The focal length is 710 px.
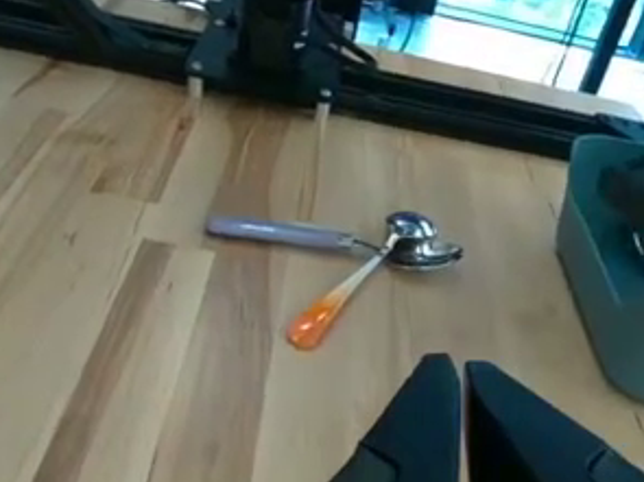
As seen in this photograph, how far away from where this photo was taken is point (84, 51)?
624 mm

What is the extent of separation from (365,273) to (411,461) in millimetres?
378

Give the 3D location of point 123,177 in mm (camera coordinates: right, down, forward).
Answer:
(-132, -42, 498)

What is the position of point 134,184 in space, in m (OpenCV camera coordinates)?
(-0.123, -0.038, 0.493)

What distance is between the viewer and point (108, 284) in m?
0.409

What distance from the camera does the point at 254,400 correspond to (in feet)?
1.171

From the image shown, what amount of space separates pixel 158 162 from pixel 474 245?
0.233 m

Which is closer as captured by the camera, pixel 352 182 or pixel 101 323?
pixel 101 323

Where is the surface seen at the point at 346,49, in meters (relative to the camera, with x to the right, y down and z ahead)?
(0.025, -0.182, 0.679)

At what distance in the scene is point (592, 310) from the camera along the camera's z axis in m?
0.427

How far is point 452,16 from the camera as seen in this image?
351.3cm

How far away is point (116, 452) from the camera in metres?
0.321

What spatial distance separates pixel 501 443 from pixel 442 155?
1.785 ft

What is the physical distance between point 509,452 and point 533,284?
16.58 inches

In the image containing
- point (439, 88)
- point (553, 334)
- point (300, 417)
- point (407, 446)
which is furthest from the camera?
point (439, 88)

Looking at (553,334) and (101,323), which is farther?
(553,334)

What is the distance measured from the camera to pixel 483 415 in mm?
83

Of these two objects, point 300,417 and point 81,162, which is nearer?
point 300,417

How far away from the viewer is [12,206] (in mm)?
451

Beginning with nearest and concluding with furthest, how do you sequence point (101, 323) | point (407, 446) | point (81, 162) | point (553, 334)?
point (407, 446) → point (101, 323) → point (553, 334) → point (81, 162)

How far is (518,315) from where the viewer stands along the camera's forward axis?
44.6cm

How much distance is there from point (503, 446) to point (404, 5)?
11.723ft
